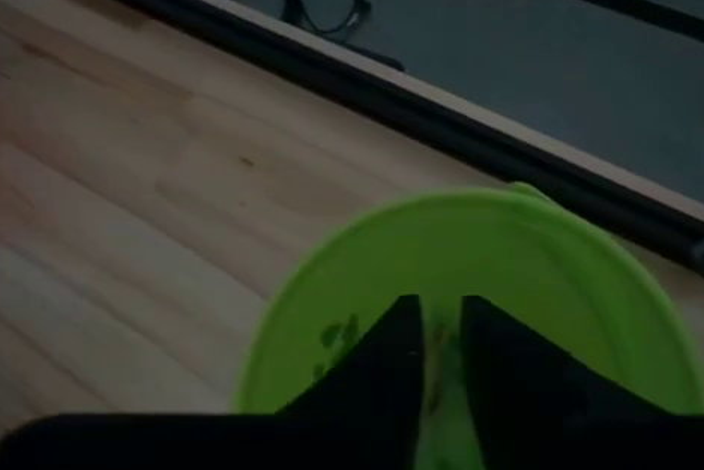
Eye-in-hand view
Relative to the jaws, the side-to-side position of the lime green bucket at x=575, y=281 is 5 centimeters to the right.
The fingertips would draw level with the lime green bucket at x=575, y=281 after a forward move of 6 centimeters.
